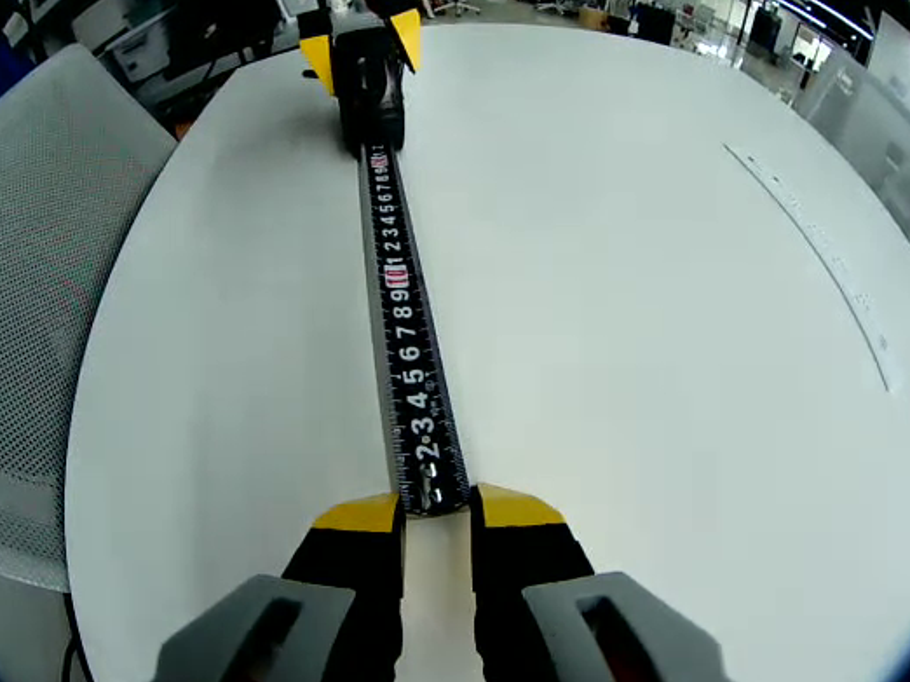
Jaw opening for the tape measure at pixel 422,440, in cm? 2 cm
